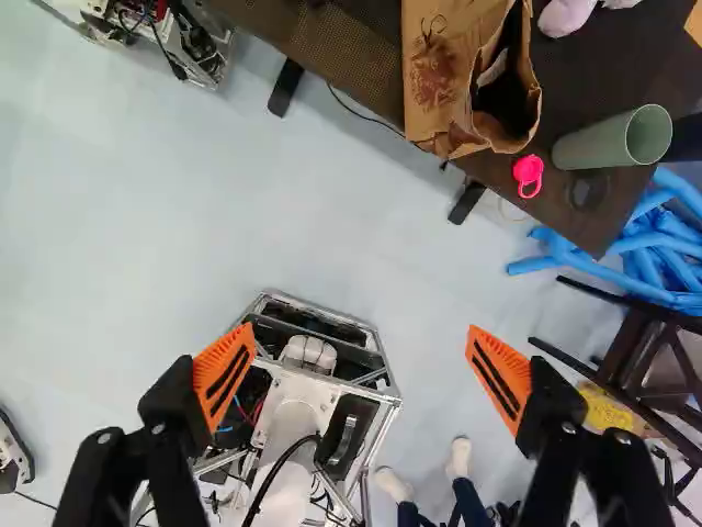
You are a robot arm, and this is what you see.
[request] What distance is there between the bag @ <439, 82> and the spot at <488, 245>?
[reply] 39.3 inches
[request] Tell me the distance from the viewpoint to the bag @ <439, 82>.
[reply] 17.3 inches
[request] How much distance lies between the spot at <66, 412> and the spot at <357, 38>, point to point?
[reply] 79.4 inches
